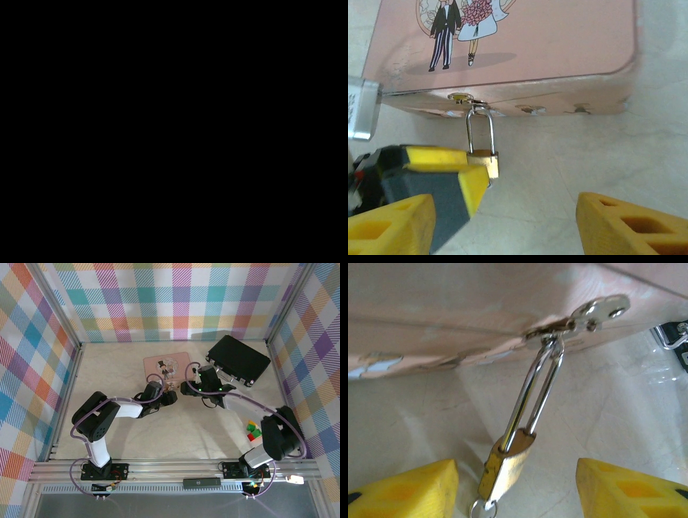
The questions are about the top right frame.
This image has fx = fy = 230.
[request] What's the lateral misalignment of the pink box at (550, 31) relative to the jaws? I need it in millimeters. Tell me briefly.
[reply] Roughly 30 millimetres right.
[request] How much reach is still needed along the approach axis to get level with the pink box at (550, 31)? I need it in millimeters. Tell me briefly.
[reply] 89 millimetres in the pointing direction.
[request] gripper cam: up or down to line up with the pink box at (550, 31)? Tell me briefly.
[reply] Up.
